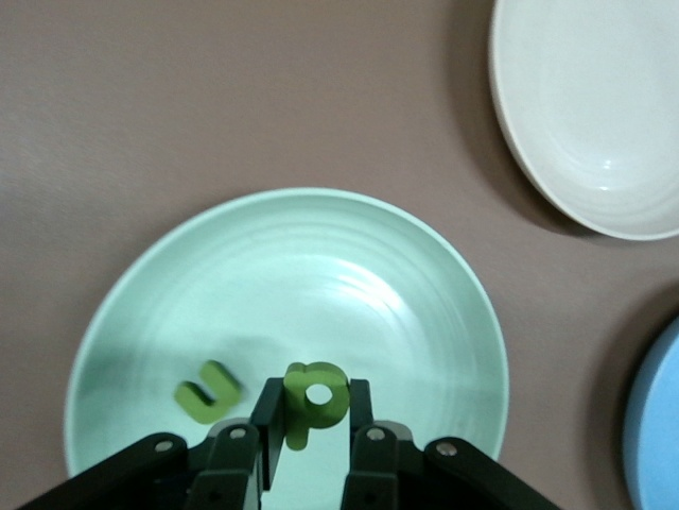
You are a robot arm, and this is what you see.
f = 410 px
Which is the more distant of the surface at [366, 492] and the green letter at [311, 395]?
Answer:
The green letter at [311, 395].
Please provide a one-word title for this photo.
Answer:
Plates
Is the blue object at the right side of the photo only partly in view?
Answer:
Yes, only partly.
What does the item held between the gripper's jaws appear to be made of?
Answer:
It appears to be made of foam or a similar soft plastic.
